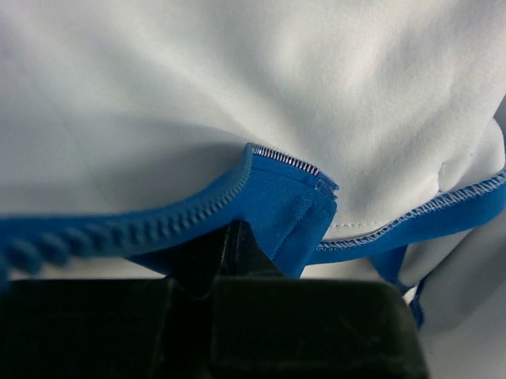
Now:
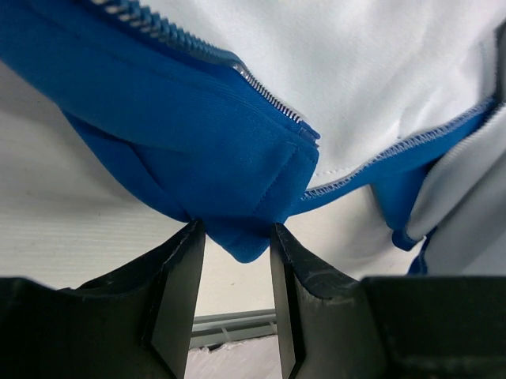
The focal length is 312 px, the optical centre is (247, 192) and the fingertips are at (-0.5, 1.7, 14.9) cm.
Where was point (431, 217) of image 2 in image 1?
[424, 264]
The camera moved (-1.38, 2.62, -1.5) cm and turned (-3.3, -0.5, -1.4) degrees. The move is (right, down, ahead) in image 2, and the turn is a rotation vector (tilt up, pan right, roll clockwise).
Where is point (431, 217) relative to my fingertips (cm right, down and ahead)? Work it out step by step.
Match in image 1: (424, 264)
Lens distortion: small
Without the rotation = (424, 264) rotated by (3.3, 0.5, 1.4) degrees = (424, 250)
Disparity in y = 250 - 217 = 33 px
Pixels from centre = 250 - 192 = 58 px
Depth = (focal length * move down - pixels from centre * move ahead) / disparity = (312 * 2.62 - 58 * (-1.5)) / 33 = (817.44 - (-87)) / 33 = 904.44 / 33 = 27.4 cm
Right of the camera: about 16.4 cm
Down from the camera: about 2.2 cm
From the fingertips = (right, down, depth) - fingertips = (16.4, 2.2, 27.4) - (-0.5, 1.7, 14.9) = (16.9, 0.5, 12.5) cm
Between the fingers? no
